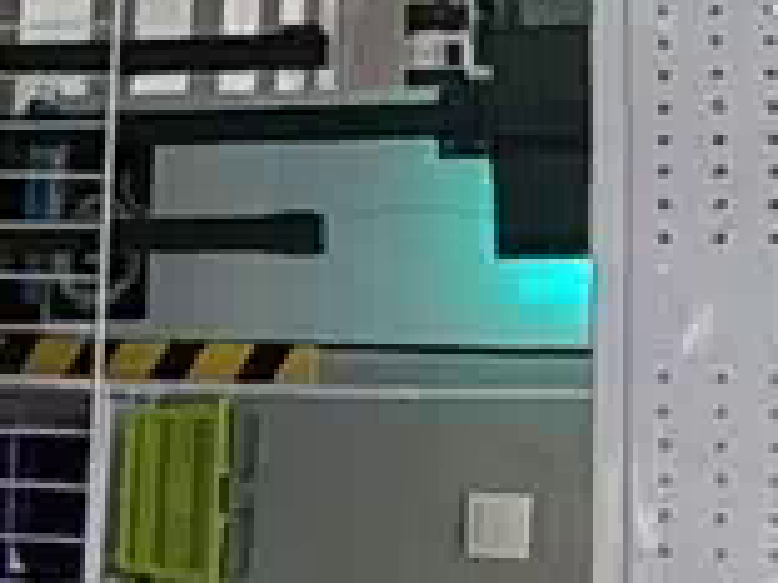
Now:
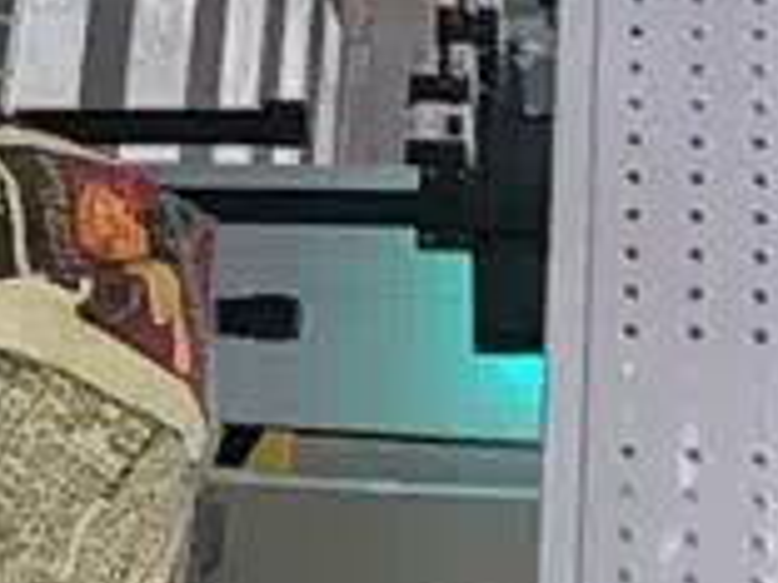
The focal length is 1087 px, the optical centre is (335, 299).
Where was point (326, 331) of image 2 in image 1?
[349, 247]
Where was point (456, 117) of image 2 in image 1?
[454, 44]
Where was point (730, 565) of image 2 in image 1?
[752, 362]
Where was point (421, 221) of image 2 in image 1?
[441, 131]
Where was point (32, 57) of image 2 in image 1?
out of view
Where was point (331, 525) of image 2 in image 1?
[360, 433]
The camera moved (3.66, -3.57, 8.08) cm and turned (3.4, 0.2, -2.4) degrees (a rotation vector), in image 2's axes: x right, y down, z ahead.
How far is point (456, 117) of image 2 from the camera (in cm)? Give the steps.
Same point in image 1: (454, 44)
Lens distortion: small
Corrected for the turn = (454, 44) rotated by (-3.4, -0.2, 2.4) degrees = (458, 116)
Disparity in x = 458 − 456 = 2 px, too small to triangulate
Depth ≈ 926.2 cm
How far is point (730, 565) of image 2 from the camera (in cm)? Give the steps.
Same point in image 1: (752, 362)
Lens distortion: small
Corrected for the turn = (752, 362) rotated by (-3.4, -0.2, 2.4) degrees = (746, 444)
Disparity in y = 444 − 565 = -121 px
Pixels from centre = 444 − 299 = 145 px
Depth = (focal length × move down − pixels from centre × move ahead) ÷ disparity = (1087 × (-3.57) − 145 × 8.08) ÷ (-121) = (-3880.59 − 1171.6) ÷ (-121) = -5052.19 ÷ (-121) = 41.8 cm
